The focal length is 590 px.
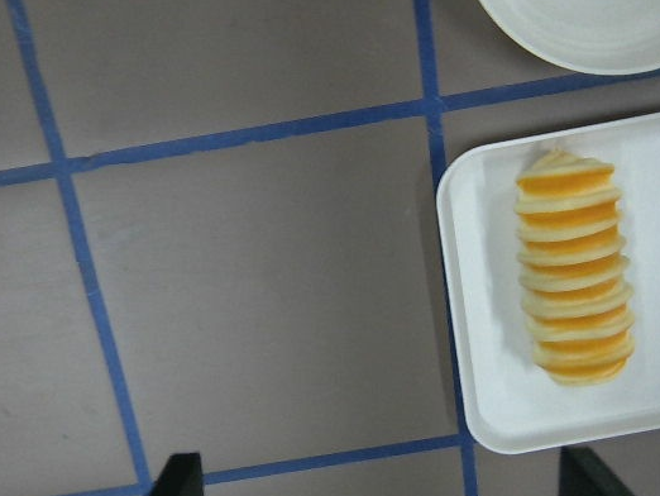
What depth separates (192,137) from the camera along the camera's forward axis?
0.372m

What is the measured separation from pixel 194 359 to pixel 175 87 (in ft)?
0.600

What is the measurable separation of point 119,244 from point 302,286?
124 millimetres

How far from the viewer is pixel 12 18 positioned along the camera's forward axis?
0.353m

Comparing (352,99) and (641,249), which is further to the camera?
(641,249)

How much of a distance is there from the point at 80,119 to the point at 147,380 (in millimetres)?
181

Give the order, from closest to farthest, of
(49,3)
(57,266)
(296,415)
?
(49,3)
(57,266)
(296,415)

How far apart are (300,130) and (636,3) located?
0.712 ft

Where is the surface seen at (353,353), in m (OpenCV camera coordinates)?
(0.016, 0.074, 0.411)

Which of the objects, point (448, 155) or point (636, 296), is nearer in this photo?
point (448, 155)

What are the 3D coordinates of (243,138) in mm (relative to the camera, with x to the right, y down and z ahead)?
(-55, -69, 373)

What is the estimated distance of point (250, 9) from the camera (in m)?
0.354

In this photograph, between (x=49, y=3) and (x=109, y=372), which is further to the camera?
(x=109, y=372)

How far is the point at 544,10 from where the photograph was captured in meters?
0.352

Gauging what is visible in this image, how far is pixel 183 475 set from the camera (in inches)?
5.21

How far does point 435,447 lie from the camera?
1.415 ft

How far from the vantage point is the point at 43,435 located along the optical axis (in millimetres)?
424

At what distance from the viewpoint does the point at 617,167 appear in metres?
0.380

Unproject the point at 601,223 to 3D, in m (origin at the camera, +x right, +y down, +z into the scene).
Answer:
(0.160, -0.015, 0.346)

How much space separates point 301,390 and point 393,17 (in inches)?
10.05

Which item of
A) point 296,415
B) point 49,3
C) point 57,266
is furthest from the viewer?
point 296,415

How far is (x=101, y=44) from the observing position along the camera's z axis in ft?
1.174

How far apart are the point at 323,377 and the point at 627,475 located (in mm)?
244
